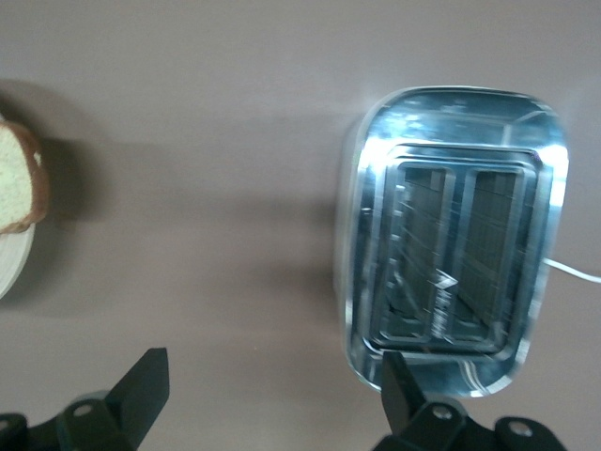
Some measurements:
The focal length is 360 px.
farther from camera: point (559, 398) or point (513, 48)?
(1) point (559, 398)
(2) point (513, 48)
1

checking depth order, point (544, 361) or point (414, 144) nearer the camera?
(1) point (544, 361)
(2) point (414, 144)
2

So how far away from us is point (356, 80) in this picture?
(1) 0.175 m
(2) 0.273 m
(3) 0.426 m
3

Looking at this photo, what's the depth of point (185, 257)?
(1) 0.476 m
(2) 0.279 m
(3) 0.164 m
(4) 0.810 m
1

